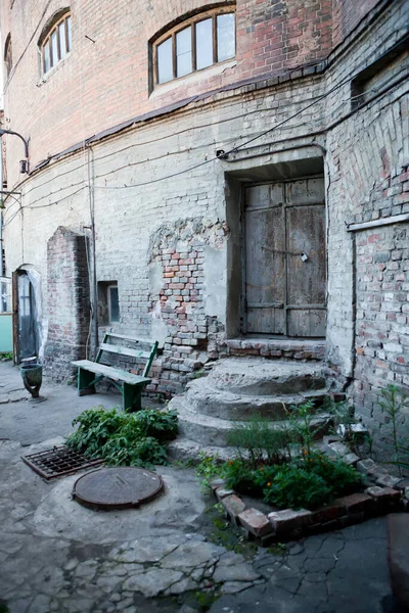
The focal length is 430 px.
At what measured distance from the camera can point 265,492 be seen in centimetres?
334

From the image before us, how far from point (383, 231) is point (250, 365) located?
2302 mm

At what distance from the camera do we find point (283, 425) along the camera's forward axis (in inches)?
171

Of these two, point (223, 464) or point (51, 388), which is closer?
point (223, 464)

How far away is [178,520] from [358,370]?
7.94 ft

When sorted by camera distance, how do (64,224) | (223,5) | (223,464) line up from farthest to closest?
(64,224) → (223,5) → (223,464)

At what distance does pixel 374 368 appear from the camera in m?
4.29

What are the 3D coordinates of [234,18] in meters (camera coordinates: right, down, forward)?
(0.42, -4.05, 6.00)

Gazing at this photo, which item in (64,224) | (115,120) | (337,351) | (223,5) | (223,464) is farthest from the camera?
(64,224)

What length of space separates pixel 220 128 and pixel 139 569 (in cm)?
531

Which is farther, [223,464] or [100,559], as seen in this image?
[223,464]

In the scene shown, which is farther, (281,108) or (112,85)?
(112,85)

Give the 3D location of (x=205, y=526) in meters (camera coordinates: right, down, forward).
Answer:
(0.00, 1.69, 3.27)

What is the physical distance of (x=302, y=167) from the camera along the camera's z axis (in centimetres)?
559

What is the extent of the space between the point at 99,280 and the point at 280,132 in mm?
4201

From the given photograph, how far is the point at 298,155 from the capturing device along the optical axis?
5.36 meters

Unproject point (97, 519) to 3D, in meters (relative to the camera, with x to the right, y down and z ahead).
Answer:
(-0.85, 1.70, 3.39)

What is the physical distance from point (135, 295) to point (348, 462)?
4483mm

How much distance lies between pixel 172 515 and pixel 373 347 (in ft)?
8.20

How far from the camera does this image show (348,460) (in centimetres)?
379

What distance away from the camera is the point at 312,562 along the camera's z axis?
109 inches

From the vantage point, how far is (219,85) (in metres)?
6.00

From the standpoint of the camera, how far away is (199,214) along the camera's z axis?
6242mm
